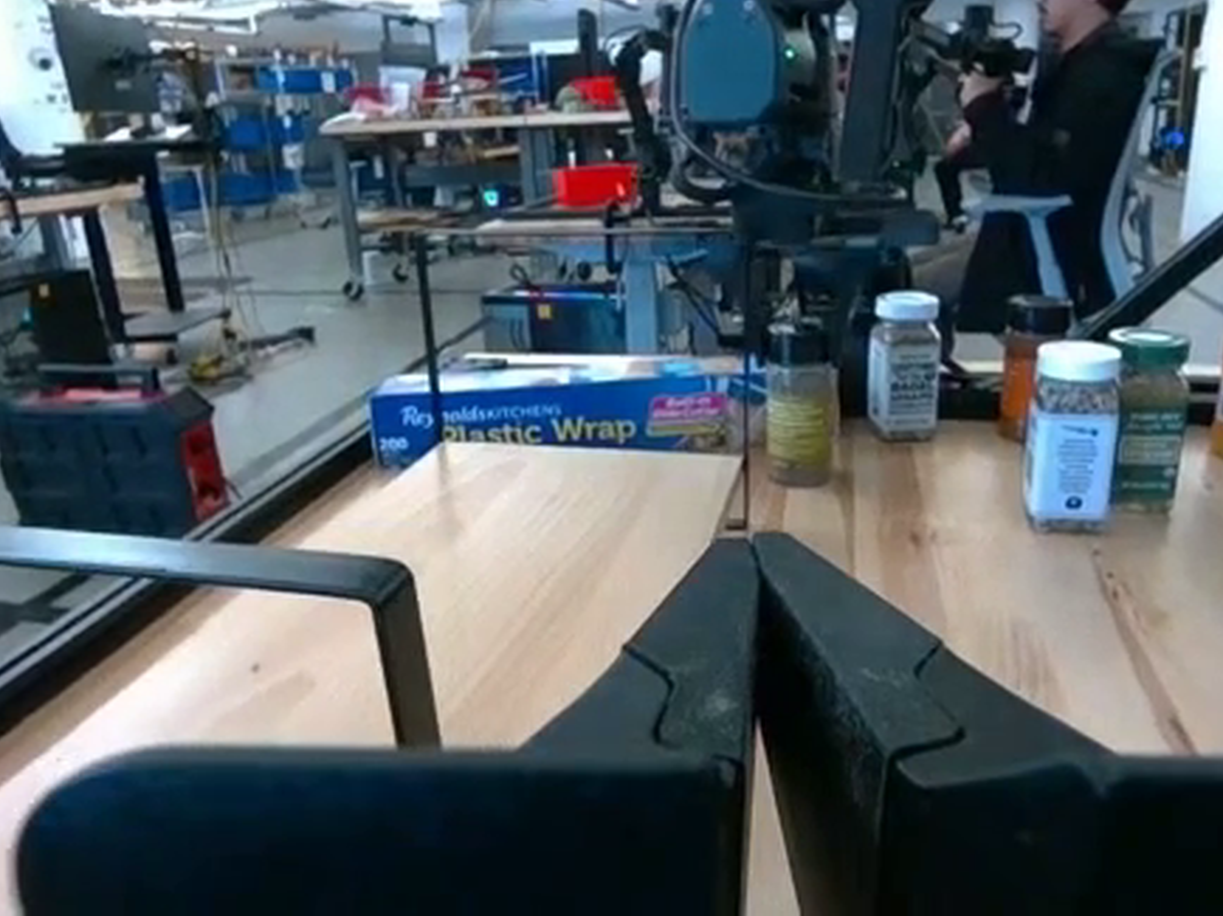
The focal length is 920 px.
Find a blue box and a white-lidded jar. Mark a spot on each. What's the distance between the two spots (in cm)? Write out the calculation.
Blue box: pixel (643, 404), depth: about 68.0 cm
White-lidded jar: pixel (1075, 410), depth: about 51.5 cm
Difference in the image plane: about 24.9 cm
Depth difference = 68.0 - 51.5 = 16.5 cm
Total distance = sqrt(difference in the image plane^2 + depth difference^2) = sqrt(24.9^2 + 16.5^2) = 29.9 cm
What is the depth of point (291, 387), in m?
3.253
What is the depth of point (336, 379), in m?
3.342
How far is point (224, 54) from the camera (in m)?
3.933
